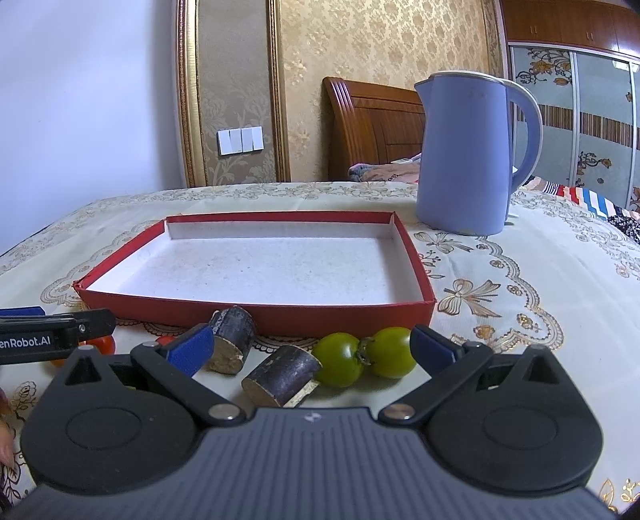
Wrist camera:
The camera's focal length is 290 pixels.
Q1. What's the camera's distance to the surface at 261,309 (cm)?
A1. Somewhere near 20.0 centimeters.

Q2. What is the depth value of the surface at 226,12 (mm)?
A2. About 794 millimeters from the camera.

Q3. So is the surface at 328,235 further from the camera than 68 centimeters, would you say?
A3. No

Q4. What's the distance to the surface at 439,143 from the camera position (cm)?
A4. 37.4 centimeters.

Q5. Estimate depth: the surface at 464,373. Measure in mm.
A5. That's 68 millimeters.

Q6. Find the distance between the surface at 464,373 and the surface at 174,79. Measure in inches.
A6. My estimate is 43.2 inches.

